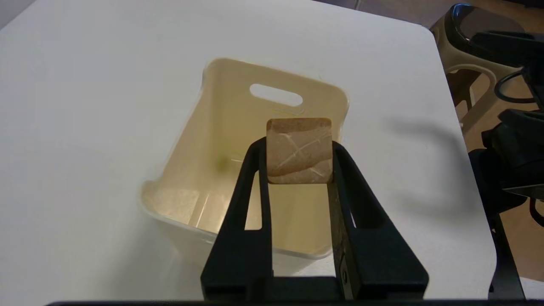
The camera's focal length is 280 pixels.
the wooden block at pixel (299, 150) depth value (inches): 4.3
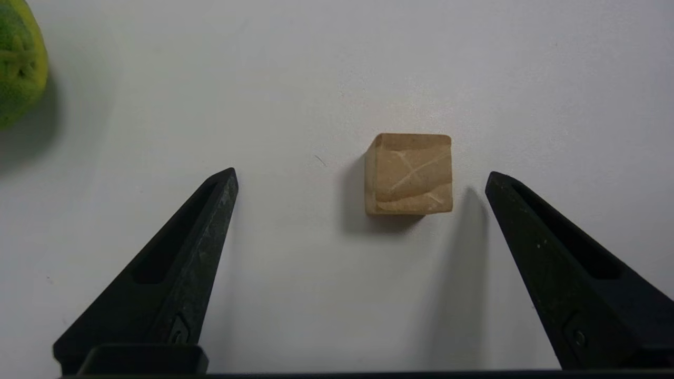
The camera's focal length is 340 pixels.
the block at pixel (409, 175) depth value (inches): 4.3
